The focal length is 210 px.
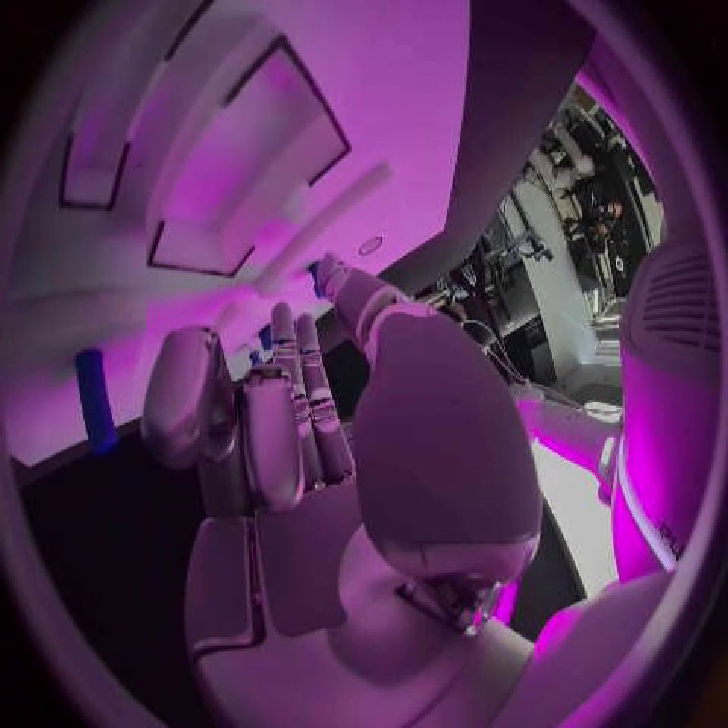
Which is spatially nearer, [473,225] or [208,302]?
[208,302]

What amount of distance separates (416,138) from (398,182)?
3.0cm

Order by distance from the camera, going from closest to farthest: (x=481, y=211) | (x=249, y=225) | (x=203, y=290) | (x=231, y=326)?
(x=249, y=225) < (x=203, y=290) < (x=231, y=326) < (x=481, y=211)

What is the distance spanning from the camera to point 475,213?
226 mm

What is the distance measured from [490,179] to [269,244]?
0.717 ft

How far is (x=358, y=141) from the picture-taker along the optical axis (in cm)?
7.2

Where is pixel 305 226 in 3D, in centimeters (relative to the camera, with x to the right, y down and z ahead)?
(-3.2, -6.4, 10.7)

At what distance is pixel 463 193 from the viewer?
16.0cm

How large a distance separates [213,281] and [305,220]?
6.1 cm

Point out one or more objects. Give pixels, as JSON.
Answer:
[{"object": "peg", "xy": [96, 398]}]

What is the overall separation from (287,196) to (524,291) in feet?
5.418

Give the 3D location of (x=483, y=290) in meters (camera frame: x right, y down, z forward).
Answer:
(0.398, -0.187, 0.575)

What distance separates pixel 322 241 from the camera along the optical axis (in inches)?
4.75

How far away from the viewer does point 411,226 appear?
179 mm

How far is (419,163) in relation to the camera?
0.101 metres

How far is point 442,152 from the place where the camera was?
9.8 centimetres

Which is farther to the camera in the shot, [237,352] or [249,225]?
[237,352]

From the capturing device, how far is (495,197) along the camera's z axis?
20.2cm
